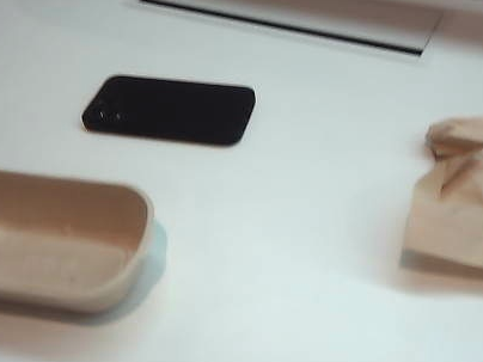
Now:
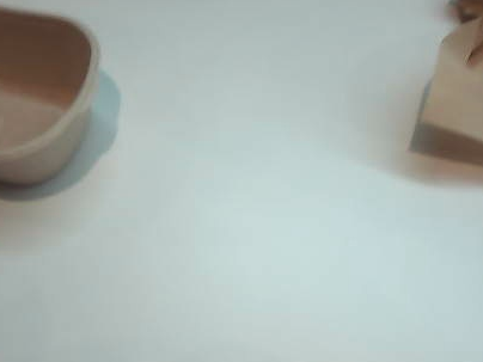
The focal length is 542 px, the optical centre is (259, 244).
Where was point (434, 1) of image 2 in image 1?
[411, 144]
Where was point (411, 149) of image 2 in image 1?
[401, 266]
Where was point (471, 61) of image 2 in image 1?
[442, 194]
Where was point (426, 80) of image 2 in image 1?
[409, 209]
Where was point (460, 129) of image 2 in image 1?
[435, 251]
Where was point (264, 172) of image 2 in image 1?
[284, 291]
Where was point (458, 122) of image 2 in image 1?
[433, 246]
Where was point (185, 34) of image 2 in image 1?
[215, 183]
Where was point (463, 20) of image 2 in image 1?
[436, 159]
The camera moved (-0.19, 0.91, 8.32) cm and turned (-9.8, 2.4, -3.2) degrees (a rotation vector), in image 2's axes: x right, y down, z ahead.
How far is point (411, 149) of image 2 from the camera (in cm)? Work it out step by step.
Same point in image 1: (401, 266)
Lens distortion: small
With the camera's turn undone = (401, 266) rotated by (9.8, -2.4, 3.2) degrees = (379, 180)
Parallax in x = 379 - 411 = -32 px
Pixels from centre = 379 - 259 = 120 px
Depth = (focal length × move right - pixels from centre × move ahead) / parallax = (542 × (-0.19) - 120 × 8.32) / (-32) = (-102.98 - 998.4) / (-32) = -1101.38 / (-32) = 34.4 cm
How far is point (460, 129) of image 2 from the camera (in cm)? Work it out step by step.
Same point in image 1: (435, 251)
Lens distortion: small
With the camera's turn undone = (435, 251) rotated by (9.8, -2.4, 3.2) degrees = (414, 167)
Parallax in x = 414 - 460 = -46 px
Pixels from centre = 414 - 259 = 155 px
Depth = (focal length × move right - pixels from centre × move ahead) / parallax = (542 × (-0.19) - 155 × 8.32) / (-46) = (-102.98 - 1289.6) / (-46) = -1392.58 / (-46) = 30.3 cm
